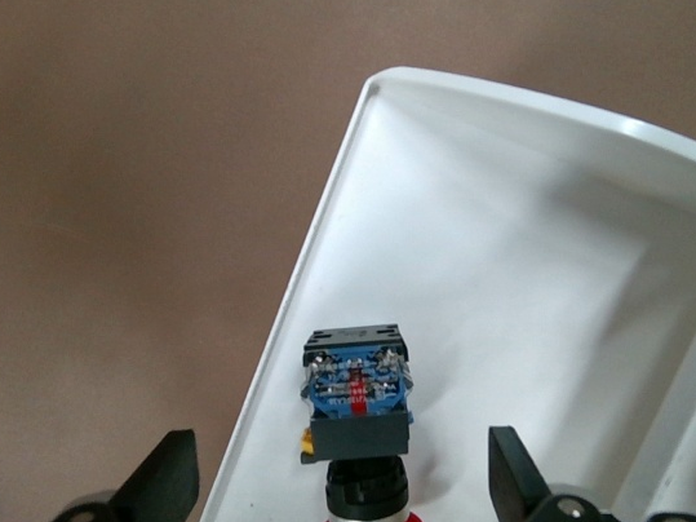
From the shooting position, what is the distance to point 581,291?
0.621 ft

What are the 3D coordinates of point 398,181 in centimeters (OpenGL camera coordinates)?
(1.9, 3.0, -18.6)

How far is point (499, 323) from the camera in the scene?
19.8 cm

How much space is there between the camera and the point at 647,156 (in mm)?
131

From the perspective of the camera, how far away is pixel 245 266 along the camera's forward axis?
1.149ft

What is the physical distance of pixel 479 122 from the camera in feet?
0.533

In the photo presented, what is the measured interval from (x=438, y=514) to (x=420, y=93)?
0.568 ft

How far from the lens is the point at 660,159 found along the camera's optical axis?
0.129 m

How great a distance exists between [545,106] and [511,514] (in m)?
0.105

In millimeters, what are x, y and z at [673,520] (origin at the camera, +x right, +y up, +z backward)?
(64, -51, -94)

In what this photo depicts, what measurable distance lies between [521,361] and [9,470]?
381 mm

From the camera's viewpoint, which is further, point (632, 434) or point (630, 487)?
point (632, 434)

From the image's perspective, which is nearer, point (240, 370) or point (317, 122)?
point (317, 122)

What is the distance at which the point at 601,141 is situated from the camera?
5.27 inches

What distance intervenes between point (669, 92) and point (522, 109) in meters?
0.256

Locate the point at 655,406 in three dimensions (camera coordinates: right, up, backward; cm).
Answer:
(11.3, -5.3, -17.6)

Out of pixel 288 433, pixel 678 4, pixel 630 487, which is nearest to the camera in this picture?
pixel 630 487

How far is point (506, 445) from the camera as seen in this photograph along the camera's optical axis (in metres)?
0.132

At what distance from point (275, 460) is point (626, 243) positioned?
16.8cm

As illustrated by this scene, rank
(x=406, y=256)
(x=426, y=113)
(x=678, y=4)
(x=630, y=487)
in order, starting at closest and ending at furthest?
(x=630, y=487), (x=426, y=113), (x=406, y=256), (x=678, y=4)

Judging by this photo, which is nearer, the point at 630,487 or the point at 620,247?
the point at 630,487

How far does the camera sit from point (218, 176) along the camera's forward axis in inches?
13.52

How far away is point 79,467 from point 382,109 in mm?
352
